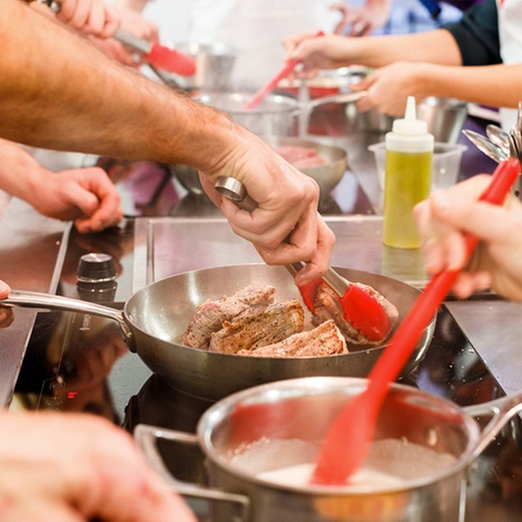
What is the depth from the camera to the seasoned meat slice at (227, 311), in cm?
127.8
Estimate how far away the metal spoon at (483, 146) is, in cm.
182.9
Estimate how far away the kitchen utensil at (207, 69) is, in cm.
305.7
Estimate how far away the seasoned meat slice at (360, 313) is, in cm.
136.6
